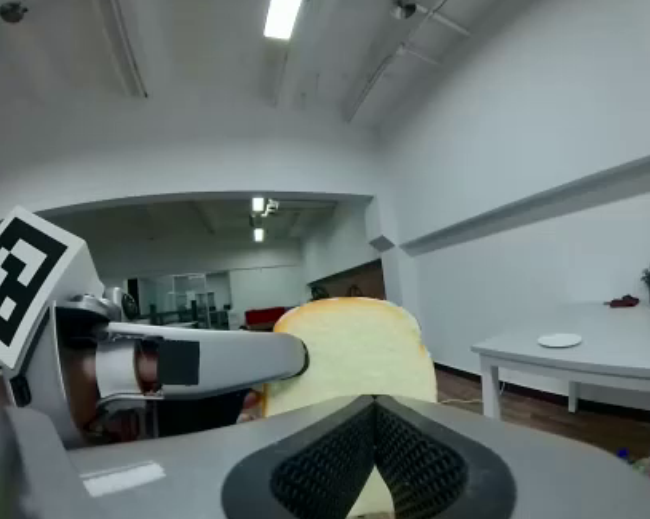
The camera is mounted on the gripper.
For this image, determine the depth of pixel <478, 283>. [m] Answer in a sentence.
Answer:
It's roughly 1.68 m from the lens.
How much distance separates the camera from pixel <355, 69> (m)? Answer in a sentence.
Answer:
It's 2.09 m away.
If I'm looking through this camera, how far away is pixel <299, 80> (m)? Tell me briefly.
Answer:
2.23 m or so.
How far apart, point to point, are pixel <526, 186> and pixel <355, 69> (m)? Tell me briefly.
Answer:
Roughly 2.00 m in a straight line.
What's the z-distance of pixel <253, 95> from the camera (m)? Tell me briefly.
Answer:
Depth: 2.38 m.
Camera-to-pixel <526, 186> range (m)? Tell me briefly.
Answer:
Roughly 1.12 m from the viewpoint.
